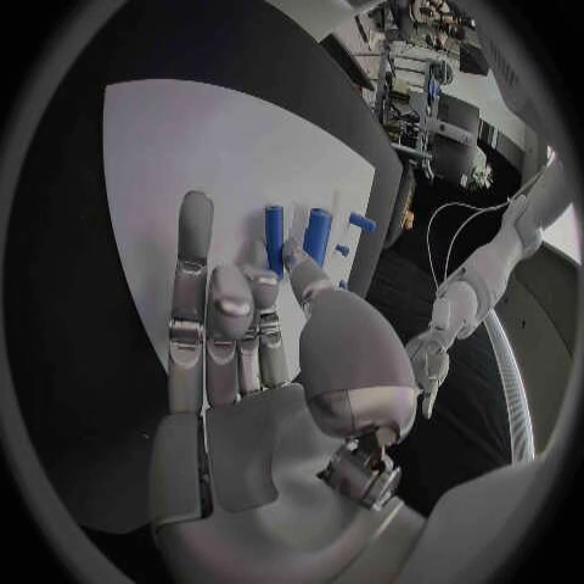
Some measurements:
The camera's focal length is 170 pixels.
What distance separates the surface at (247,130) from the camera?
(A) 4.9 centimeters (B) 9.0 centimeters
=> B
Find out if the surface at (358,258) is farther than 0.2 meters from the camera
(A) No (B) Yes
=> B
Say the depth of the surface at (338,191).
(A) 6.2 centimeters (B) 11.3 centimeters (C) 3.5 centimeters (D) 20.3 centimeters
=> D
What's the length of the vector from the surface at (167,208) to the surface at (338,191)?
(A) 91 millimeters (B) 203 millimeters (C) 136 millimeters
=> B
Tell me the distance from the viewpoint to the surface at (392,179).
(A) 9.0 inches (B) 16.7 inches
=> B
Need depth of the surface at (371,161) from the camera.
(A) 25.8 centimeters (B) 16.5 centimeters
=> A
